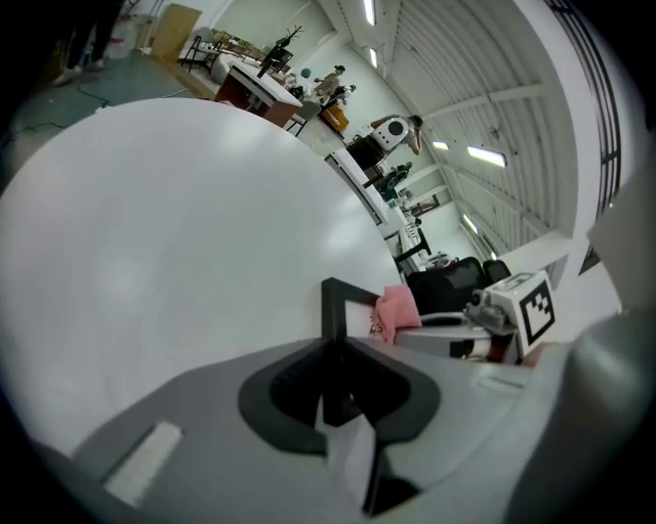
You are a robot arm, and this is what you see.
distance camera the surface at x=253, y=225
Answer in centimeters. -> 11.2 cm
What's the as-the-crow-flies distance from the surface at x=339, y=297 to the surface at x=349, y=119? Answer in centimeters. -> 682.4 cm
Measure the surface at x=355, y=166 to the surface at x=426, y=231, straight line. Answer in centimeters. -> 559.2 cm
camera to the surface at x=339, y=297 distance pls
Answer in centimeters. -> 13.3 cm
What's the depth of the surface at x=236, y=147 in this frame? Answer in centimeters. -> 12.1 cm
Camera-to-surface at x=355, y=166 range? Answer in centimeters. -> 120.6 cm
